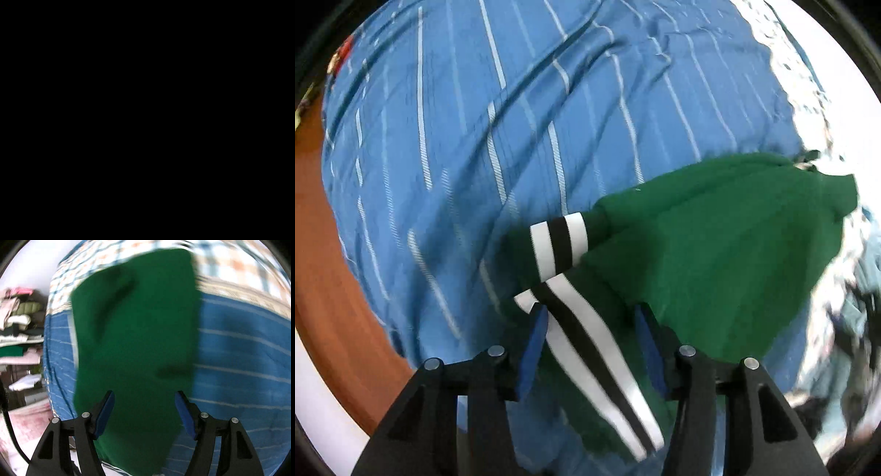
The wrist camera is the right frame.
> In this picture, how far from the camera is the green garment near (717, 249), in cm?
14.1 centimetres
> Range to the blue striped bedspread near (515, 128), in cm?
12.9 centimetres
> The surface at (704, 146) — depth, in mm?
177 millimetres
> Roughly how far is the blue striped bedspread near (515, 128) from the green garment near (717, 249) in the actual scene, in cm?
16.2 centimetres
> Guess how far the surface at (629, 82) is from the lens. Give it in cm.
14.9 centimetres
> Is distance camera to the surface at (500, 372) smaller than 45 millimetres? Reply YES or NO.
NO
